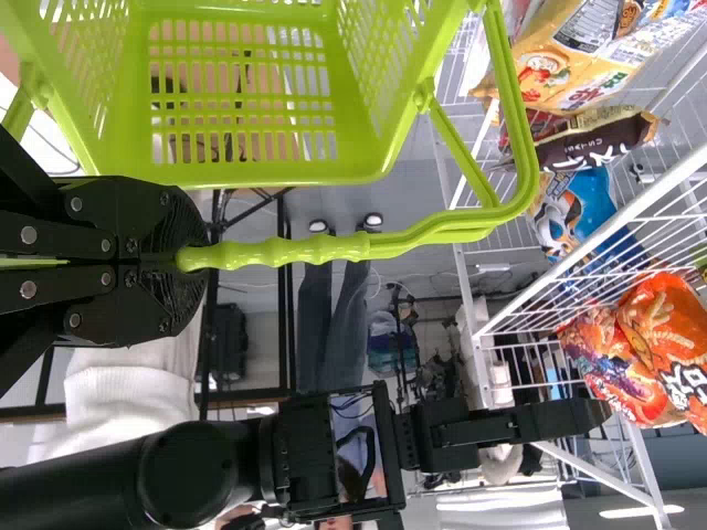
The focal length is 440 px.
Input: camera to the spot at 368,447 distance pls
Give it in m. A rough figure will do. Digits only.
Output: 0.36
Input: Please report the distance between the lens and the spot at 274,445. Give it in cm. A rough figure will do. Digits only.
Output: 35
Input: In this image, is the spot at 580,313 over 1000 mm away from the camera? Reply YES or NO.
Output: NO.
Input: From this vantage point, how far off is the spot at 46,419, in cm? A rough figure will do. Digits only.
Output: 173
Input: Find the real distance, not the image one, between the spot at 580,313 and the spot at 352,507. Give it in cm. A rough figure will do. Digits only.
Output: 55
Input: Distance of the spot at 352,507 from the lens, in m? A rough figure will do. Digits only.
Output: 0.34
